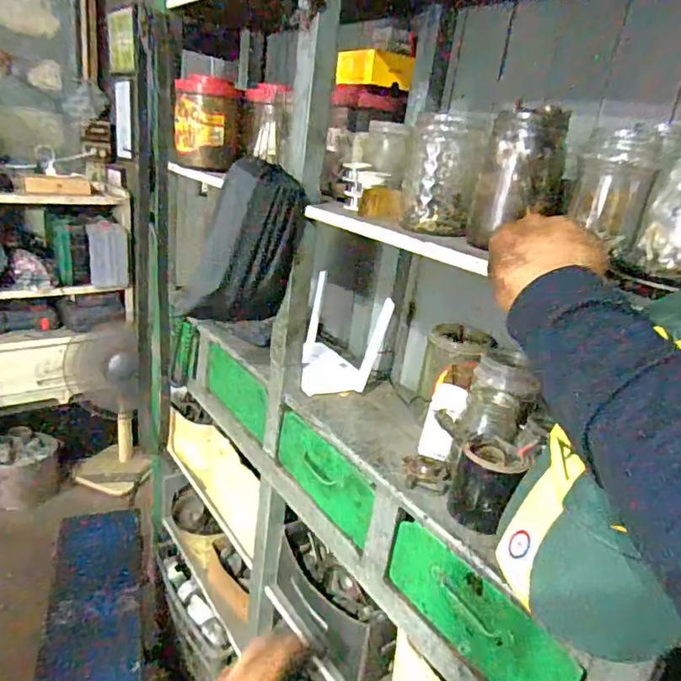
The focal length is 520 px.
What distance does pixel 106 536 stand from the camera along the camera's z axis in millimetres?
1335

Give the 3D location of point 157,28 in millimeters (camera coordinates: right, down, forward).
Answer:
(-369, -628, 1054)

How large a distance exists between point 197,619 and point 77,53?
1911mm

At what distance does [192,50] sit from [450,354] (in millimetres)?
858

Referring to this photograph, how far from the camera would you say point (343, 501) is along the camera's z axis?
78.7 cm

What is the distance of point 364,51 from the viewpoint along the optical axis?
82.8 centimetres

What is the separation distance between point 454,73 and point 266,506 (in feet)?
2.61

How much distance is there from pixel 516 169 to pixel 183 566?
1225 mm

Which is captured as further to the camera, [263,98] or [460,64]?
[263,98]

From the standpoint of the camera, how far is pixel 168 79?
110.7 cm

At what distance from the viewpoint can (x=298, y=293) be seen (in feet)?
2.75

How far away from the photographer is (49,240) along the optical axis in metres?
1.87

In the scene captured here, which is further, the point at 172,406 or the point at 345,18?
the point at 172,406

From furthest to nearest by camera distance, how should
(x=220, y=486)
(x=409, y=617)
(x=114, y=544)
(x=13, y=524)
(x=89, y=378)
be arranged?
(x=89, y=378), (x=13, y=524), (x=114, y=544), (x=220, y=486), (x=409, y=617)

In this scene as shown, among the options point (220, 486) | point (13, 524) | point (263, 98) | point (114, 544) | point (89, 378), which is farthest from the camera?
point (89, 378)

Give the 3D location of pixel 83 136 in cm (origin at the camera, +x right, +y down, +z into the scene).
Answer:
(-96.9, -77.2, 197.8)

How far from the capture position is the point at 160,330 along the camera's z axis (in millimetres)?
1193

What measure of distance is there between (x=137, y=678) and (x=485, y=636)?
805 millimetres

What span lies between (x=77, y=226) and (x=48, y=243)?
0.12 meters

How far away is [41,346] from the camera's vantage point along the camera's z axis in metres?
1.91

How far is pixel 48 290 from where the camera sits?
6.241 feet

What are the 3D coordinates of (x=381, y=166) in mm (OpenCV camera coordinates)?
(62, -262, 790)

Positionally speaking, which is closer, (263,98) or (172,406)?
(263,98)
